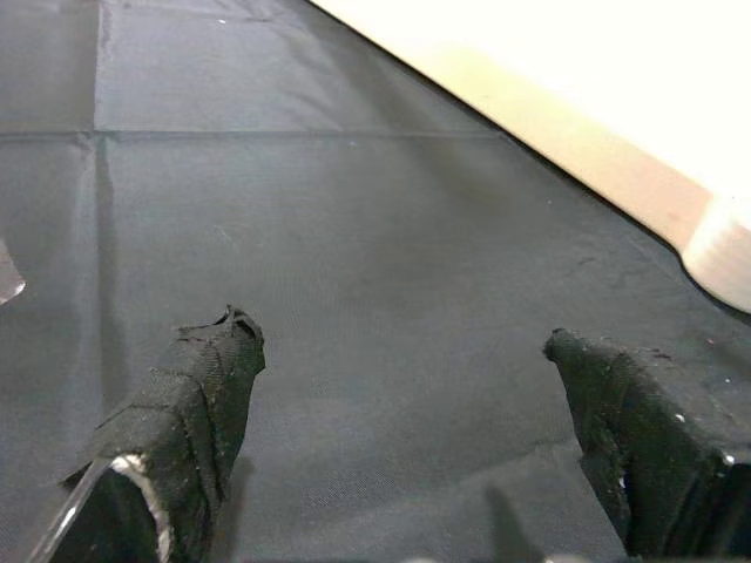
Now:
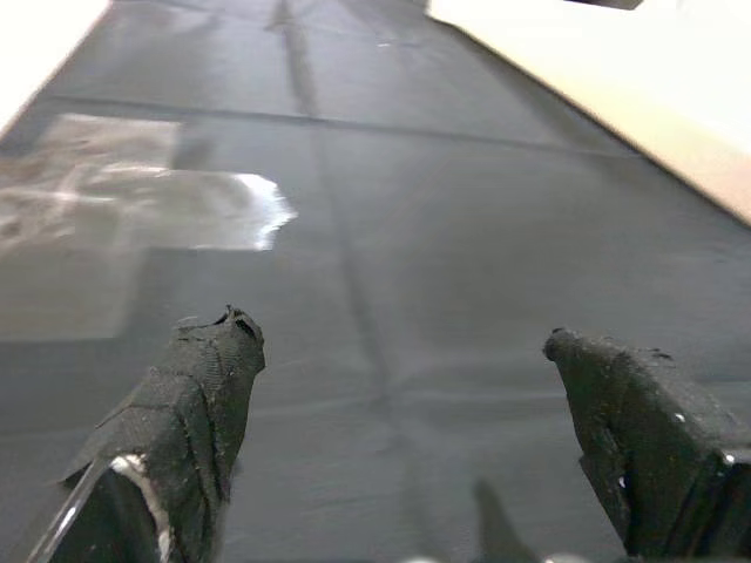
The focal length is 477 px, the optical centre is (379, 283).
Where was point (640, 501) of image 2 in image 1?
on the gripper
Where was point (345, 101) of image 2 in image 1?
[148, 103]
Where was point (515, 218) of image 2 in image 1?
[352, 246]
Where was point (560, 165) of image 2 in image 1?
[420, 165]
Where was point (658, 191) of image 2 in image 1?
[532, 187]
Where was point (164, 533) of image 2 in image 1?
on the gripper
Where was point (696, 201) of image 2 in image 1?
[573, 194]
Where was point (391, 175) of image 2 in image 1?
[191, 204]
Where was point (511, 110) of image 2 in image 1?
[369, 98]
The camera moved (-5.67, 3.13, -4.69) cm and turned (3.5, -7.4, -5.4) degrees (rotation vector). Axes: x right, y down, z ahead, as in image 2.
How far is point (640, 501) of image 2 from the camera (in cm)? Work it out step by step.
Match in image 1: it moves with the camera, so can't triangulate
Depth by eye ~ 7.4 cm
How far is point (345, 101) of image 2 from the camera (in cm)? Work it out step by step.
Match in image 1: (148, 103)
Lens distortion: small
Corrected for the turn = (148, 103) rotated by (-3.5, 7.4, 5.4) degrees = (239, 127)
Disparity in x = 239 - 345 = -106 px
Pixels from centre = 239 - 379 = -140 px
Depth = (focal length * move right - pixels from centre * move ahead) / disparity = (477 * (-5.67) - (-140) * (-4.69)) / (-106) = (-2704.59 - 656.6) / (-106) = -3361.19 / (-106) = 31.7 cm
